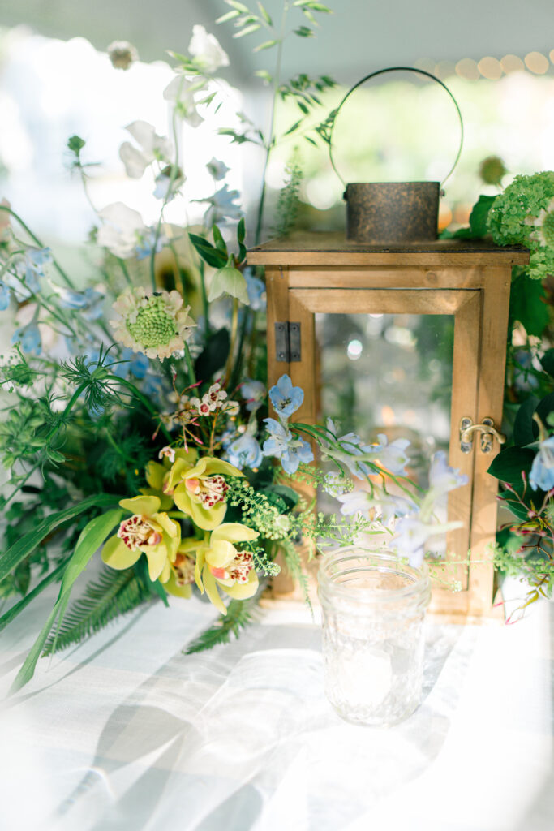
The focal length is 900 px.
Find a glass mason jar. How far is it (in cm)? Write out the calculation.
Location: (373, 634)
Opposite edges: (367, 549), (376, 724)
Span in the image = √((376 - 367)² + (724 - 549)²) = 175 px
True span ≈ 11.3 cm
Depth = focal length × true span / span in the image = 900 × 11.3 / 175 = 58.1 cm
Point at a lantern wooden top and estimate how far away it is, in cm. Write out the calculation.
Location: (382, 252)
Opposite edges: (250, 250), (526, 255)
Span in the image = √((526 - 250)² + (255 - 250)²) = 276 px
True span ≈ 18.8 cm
Depth = focal length × true span / span in the image = 900 × 18.8 / 276 = 61.3 cm
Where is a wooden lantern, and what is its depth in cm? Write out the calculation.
Location: (420, 294)
Opposite edges: (337, 234), (490, 613)
Span in the image = √((490 - 337)² + (613 - 234)²) = 409 px
True span ≈ 28.5 cm
Depth = focal length × true span / span in the image = 900 × 28.5 / 409 = 62.7 cm
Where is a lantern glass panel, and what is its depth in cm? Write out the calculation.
Location: (388, 378)
Opposite edges: (324, 313), (447, 451)
Span in the image = √((447 - 324)² + (451 - 313)²) = 185 px
True span ≈ 13.4 cm
Depth = focal length × true span / span in the image = 900 × 13.4 / 185 = 65.2 cm
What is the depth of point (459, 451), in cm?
63.9
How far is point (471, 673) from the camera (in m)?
0.616
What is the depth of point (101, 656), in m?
0.637
